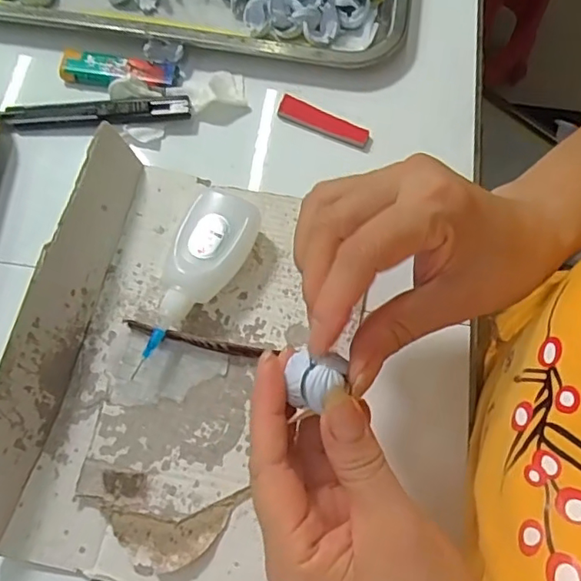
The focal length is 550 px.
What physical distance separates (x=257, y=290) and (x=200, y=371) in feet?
0.20

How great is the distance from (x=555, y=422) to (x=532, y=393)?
0.02m

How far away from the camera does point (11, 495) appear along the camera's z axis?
0.918 feet

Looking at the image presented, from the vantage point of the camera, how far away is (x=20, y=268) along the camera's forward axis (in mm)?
343

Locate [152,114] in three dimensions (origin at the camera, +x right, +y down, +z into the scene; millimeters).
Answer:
(-92, -117, 365)

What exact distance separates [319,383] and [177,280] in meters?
0.12

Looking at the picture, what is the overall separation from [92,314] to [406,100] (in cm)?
26.2

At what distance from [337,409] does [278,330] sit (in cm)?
11.9

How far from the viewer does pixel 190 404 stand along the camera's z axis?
306 millimetres

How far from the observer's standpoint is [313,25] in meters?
0.39

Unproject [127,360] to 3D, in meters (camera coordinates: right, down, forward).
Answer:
(-0.093, 0.040, 0.312)

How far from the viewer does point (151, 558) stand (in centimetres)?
27.7

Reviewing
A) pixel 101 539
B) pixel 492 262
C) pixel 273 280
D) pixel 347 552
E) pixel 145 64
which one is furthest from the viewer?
pixel 145 64

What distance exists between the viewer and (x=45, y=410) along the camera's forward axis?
0.29m

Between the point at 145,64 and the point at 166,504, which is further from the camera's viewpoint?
the point at 145,64

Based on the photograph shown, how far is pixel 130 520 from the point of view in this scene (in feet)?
0.93

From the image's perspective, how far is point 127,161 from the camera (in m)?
0.34

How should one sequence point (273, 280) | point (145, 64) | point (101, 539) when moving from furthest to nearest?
point (145, 64) > point (273, 280) > point (101, 539)

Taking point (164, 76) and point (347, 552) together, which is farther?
point (164, 76)

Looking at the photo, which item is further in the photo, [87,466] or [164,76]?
[164,76]

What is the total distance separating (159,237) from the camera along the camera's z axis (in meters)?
0.34

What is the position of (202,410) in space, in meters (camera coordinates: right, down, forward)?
(-0.049, 0.067, 0.304)

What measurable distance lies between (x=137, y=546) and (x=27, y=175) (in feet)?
0.82
